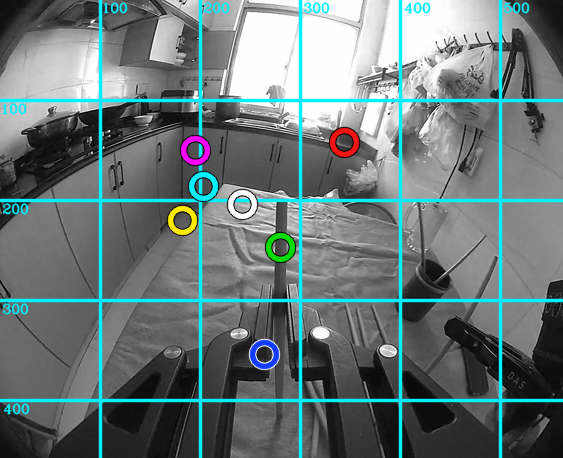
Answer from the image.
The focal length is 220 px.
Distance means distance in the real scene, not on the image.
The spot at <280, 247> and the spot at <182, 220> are 1.729 meters apart.
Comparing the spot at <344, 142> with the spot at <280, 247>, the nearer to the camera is the spot at <280, 247>.
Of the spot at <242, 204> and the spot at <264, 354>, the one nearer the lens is the spot at <264, 354>.
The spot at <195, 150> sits 1.452 meters from the camera.
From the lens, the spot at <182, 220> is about 1.637 meters away.
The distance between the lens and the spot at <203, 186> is 1.620 meters.
